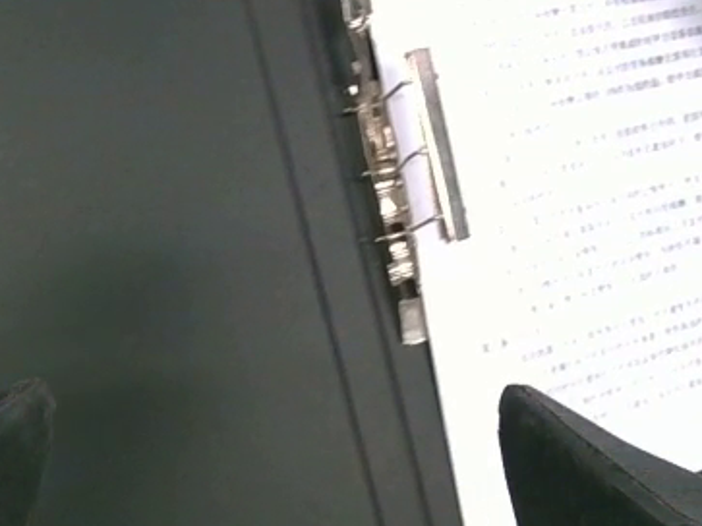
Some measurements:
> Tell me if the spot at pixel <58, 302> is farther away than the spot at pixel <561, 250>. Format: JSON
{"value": false}
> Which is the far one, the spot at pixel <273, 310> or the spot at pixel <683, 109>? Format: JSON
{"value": "spot at pixel <683, 109>"}
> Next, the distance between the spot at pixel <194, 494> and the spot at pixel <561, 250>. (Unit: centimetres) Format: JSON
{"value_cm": 17.6}
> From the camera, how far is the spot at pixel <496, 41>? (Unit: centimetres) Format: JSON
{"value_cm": 30.4}
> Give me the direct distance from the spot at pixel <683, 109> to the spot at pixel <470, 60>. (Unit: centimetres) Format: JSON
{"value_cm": 10.4}
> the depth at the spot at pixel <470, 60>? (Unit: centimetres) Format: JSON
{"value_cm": 30.1}
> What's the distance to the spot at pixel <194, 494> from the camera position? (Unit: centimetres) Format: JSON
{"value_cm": 26.7}
